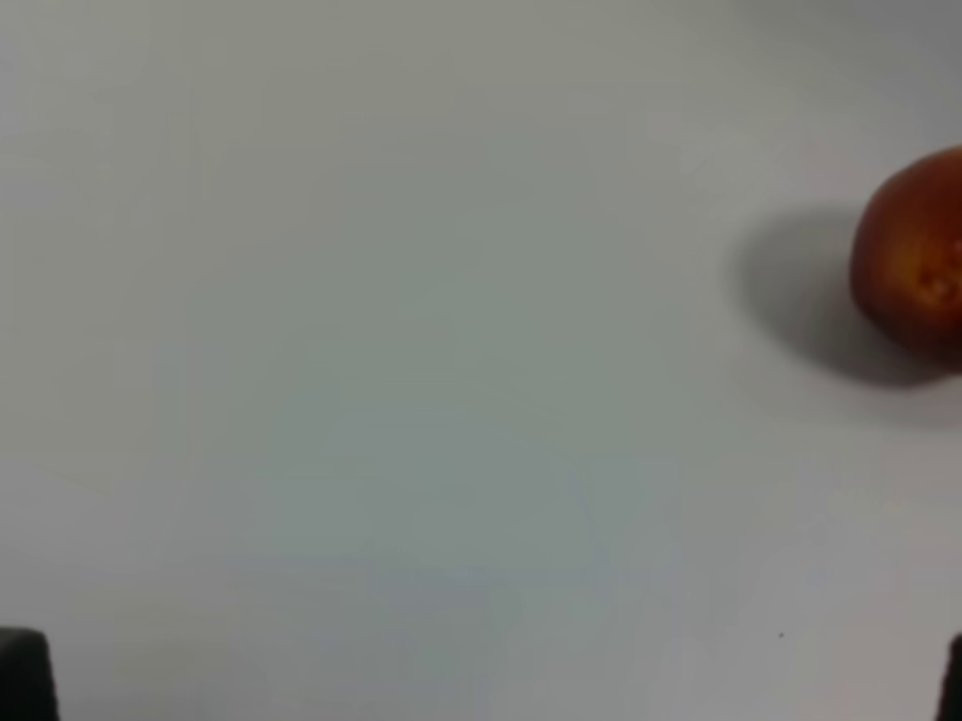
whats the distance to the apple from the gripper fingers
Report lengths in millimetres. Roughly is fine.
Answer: 287 millimeters
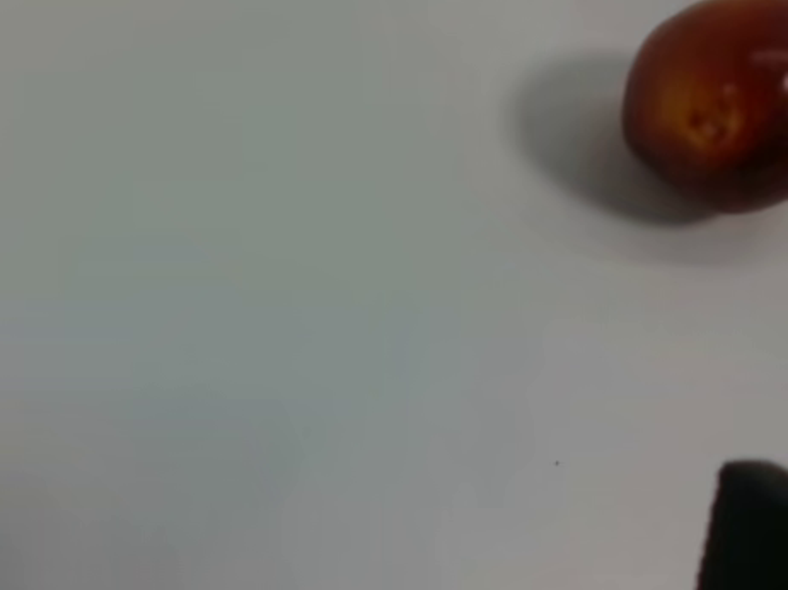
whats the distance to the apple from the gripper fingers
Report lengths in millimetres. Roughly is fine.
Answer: 287 millimeters
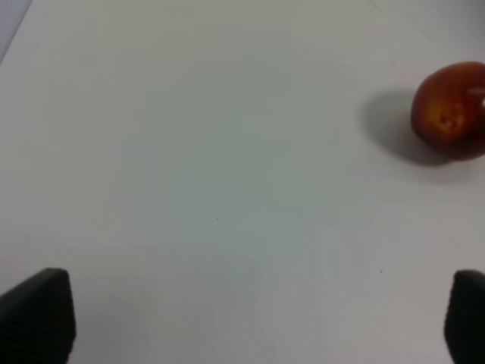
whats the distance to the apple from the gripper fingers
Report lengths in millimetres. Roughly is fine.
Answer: 287 millimeters
